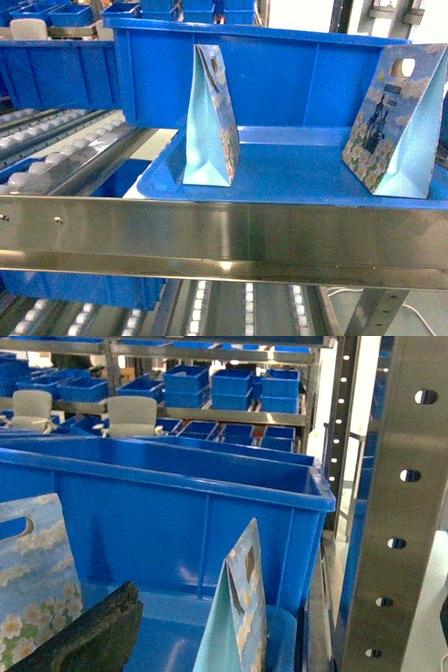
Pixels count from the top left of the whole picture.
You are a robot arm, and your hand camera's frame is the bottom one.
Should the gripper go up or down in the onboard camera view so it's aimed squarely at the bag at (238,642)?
Down.

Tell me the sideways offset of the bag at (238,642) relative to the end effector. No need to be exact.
Left: 1 inch.

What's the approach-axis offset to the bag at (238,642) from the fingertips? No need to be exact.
3 inches.

